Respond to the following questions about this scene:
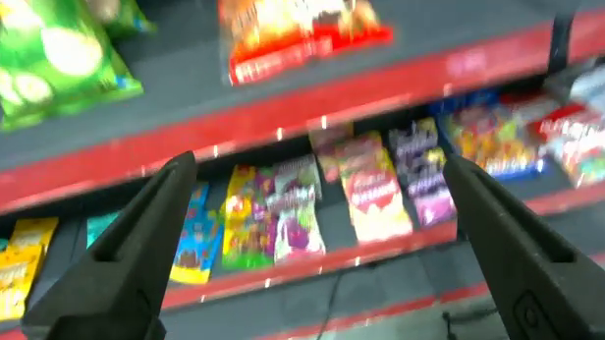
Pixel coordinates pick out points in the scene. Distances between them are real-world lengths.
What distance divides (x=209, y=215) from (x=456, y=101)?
24.40 inches

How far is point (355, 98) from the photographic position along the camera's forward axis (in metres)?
0.326

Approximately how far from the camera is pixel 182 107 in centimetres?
33.4

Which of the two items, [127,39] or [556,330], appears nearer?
[556,330]

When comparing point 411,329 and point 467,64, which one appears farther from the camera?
point 411,329

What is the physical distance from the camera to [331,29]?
0.329m

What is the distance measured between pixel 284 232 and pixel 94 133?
39.7 centimetres

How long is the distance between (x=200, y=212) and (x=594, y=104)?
875 mm

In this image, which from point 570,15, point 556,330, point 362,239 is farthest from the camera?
point 362,239

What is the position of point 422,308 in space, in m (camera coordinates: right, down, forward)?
(0.350, 0.403, 0.932)

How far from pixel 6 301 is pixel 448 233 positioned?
2.905ft

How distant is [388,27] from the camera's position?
1.161 ft

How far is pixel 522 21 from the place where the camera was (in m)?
0.324

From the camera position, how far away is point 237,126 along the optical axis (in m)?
0.325

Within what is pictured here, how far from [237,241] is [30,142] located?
1.271 feet

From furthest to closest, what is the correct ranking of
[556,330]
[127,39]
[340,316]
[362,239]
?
1. [340,316]
2. [362,239]
3. [127,39]
4. [556,330]

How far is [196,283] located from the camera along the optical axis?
63.5 cm

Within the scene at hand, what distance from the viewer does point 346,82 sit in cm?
31.6

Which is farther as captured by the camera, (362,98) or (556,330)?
(362,98)

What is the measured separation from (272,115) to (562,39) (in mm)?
294

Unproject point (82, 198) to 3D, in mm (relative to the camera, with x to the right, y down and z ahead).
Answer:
(-549, 70, 793)

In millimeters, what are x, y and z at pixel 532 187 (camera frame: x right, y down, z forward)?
(461, 35, 650)

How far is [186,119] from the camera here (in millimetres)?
319
